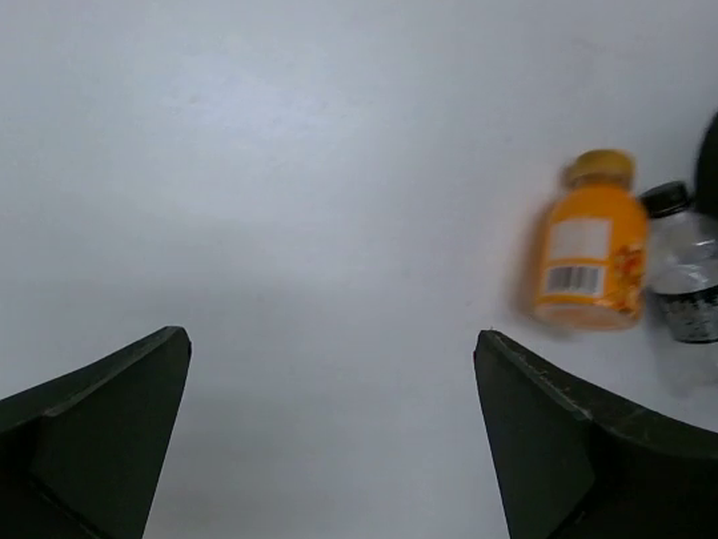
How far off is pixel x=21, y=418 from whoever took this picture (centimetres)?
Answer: 8.1 cm
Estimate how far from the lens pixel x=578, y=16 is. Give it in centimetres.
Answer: 37.4 cm
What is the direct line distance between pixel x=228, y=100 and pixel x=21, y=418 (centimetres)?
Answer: 26.4 cm
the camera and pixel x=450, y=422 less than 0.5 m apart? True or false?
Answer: true
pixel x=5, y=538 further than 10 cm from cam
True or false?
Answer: false
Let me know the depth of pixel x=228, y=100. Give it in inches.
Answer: 12.3 in
